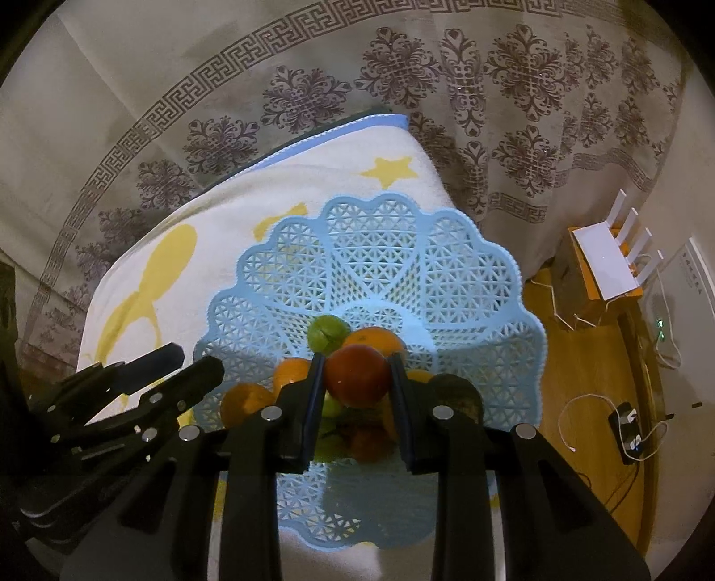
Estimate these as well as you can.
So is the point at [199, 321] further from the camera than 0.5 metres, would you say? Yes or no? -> No
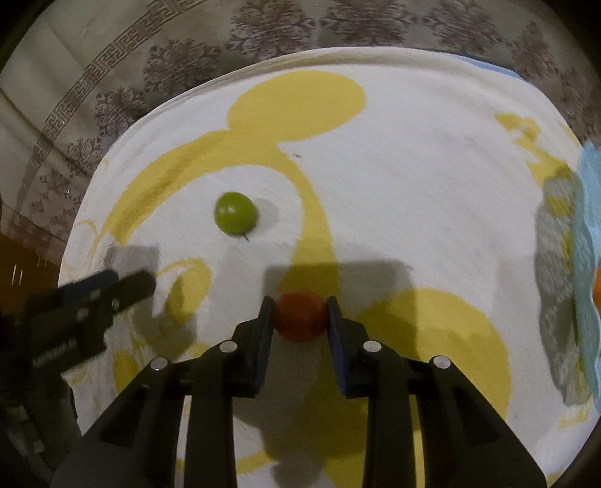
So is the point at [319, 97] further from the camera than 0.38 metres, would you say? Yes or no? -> No
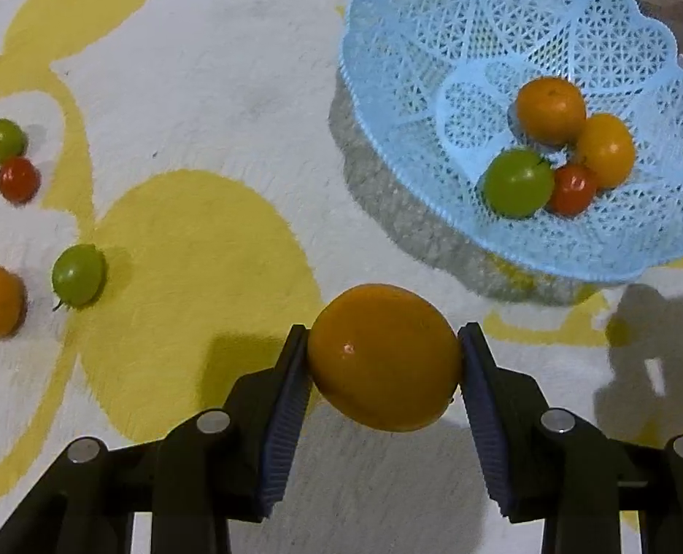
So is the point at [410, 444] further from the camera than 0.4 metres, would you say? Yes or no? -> No
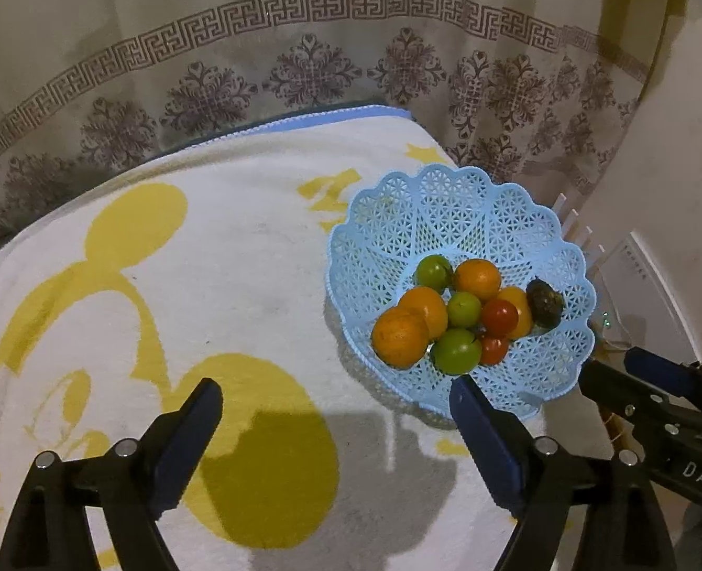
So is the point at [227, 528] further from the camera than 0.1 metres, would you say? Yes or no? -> Yes
